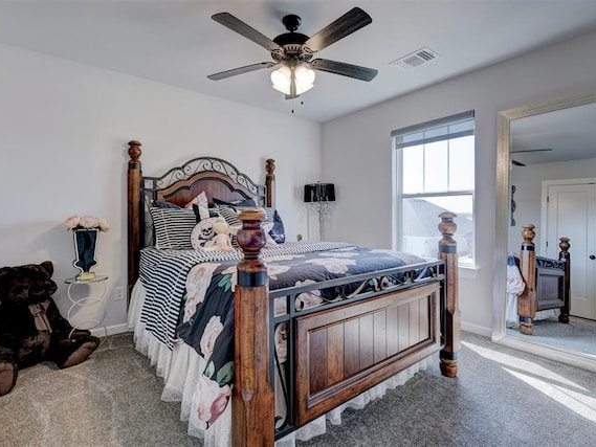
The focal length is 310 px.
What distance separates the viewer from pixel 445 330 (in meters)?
2.21

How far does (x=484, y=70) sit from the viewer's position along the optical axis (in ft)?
9.81

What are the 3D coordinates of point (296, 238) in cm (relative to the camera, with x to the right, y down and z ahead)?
(-2, 20, 440)

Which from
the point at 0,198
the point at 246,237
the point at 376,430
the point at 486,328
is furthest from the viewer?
the point at 486,328

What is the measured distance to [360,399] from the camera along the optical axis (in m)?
1.77

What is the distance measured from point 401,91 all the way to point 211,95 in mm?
2171

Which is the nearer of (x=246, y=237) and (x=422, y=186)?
(x=246, y=237)

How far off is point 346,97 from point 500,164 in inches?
70.7

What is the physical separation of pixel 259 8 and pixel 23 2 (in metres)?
1.56

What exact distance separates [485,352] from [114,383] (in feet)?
9.39

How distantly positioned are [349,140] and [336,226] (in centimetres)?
121

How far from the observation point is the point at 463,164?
3.26m

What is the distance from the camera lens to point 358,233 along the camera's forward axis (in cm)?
423

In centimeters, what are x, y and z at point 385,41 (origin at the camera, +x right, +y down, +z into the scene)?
(70, -145, 250)

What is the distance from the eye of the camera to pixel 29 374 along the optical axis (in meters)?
2.23

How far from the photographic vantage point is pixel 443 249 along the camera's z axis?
2256 millimetres

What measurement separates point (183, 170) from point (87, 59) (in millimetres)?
1258

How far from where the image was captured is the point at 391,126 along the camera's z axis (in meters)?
3.82

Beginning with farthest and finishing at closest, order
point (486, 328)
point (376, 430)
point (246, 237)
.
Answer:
point (486, 328), point (376, 430), point (246, 237)

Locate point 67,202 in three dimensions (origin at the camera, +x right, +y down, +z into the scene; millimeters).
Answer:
(-2071, -189, 2807)

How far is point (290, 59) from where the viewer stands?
2183mm

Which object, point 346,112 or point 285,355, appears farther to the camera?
point 346,112

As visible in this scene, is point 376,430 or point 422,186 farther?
point 422,186
